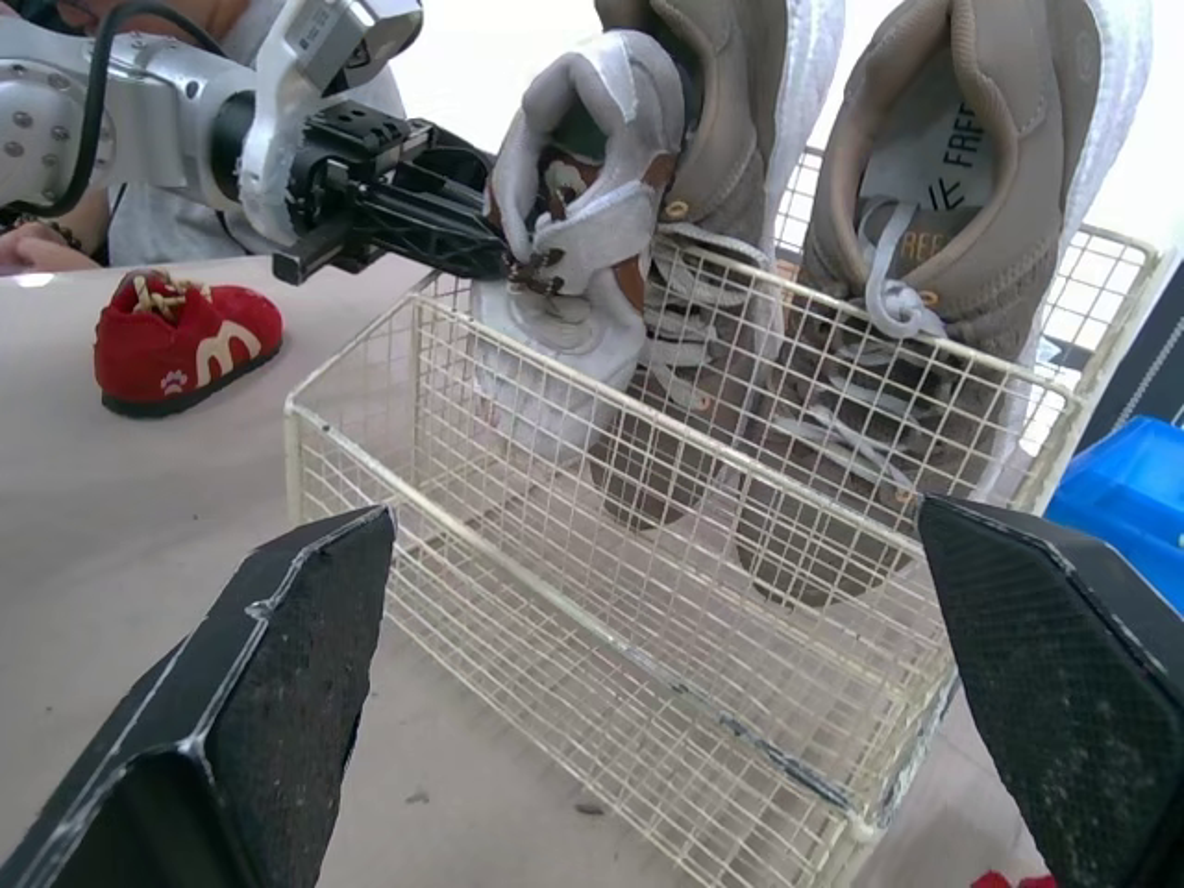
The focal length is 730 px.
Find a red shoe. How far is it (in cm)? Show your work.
Position in the image: (178, 341)
Endpoints: (173, 413), (199, 283)
Apparent span = sqrt((199 - 173)**2 + (413 - 283)**2) = 133 px
Actual span ~ 8.3 cm
Distance from the camera = focal length * actual span / apparent span = 730 * 8.3 / 133 = 45.6 cm
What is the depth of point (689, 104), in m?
0.278
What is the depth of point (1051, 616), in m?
0.071
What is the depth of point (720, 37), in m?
0.269
